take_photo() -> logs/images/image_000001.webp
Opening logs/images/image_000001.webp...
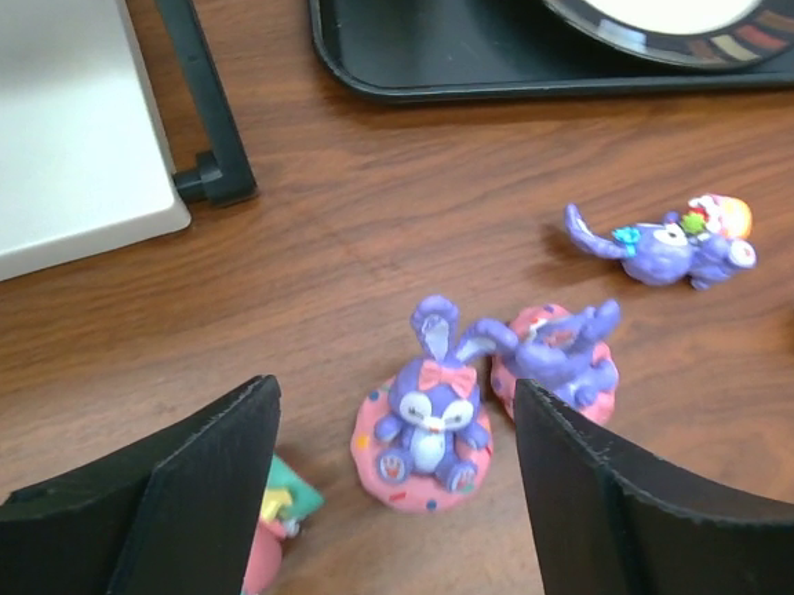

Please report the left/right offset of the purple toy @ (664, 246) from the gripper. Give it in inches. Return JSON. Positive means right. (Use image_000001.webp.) {"right_in": 4.7}
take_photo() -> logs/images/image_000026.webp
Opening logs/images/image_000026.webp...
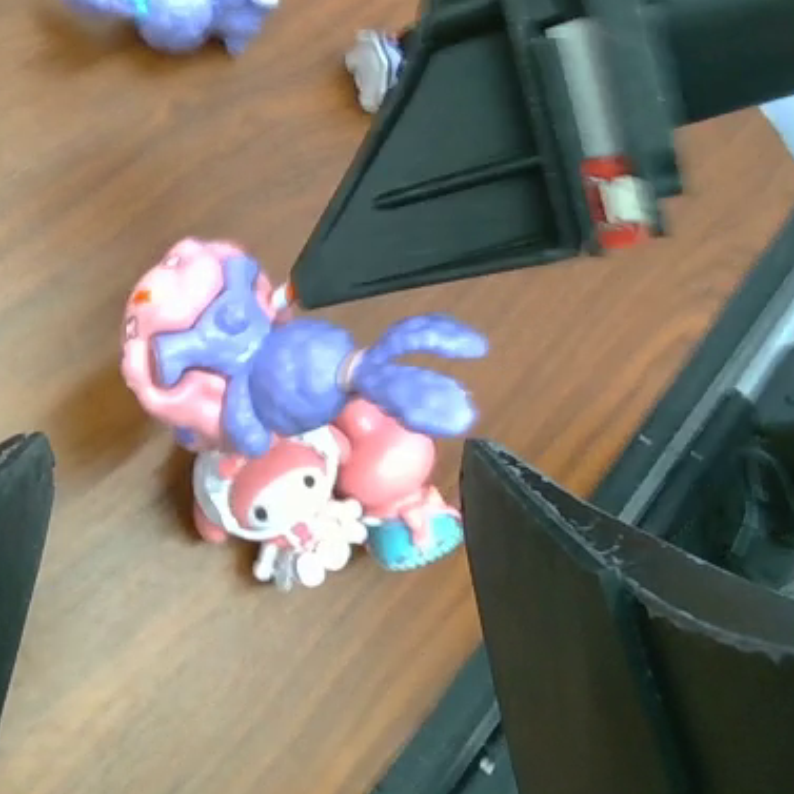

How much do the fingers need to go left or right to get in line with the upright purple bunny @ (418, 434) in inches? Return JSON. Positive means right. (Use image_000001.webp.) {"right_in": 0.2}
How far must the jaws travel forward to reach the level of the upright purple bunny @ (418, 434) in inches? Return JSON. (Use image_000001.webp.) {"answer_in": 1.0}
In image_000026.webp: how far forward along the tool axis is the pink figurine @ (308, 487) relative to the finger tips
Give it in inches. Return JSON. {"answer_in": 2.5}
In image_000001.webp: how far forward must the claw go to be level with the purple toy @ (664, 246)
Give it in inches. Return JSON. {"answer_in": 4.2}
